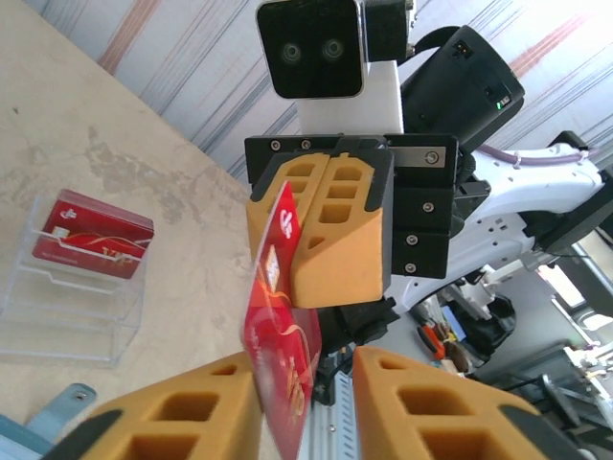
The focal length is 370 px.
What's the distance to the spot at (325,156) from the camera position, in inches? Around 6.1 inches.
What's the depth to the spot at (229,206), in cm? Around 63.9 centimeters.
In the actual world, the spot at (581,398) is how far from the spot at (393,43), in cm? That's roughly 332.2 centimeters.
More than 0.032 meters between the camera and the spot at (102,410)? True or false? True
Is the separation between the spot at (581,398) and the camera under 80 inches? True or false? False
